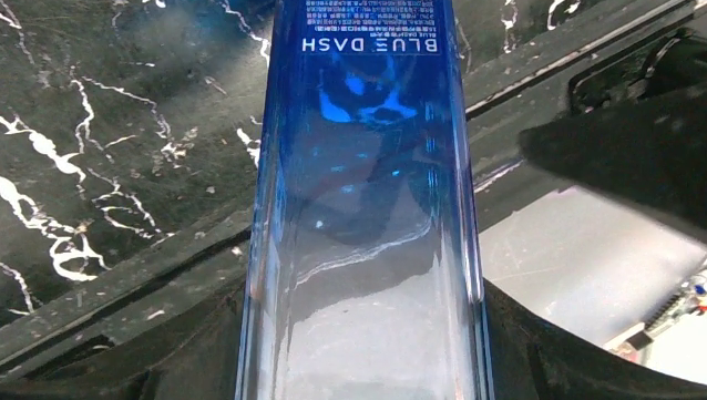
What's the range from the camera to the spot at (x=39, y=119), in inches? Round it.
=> 10
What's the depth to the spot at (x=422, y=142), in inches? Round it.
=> 5
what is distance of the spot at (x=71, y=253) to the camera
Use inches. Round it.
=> 12
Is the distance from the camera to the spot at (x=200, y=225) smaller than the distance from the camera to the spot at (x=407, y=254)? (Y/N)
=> N
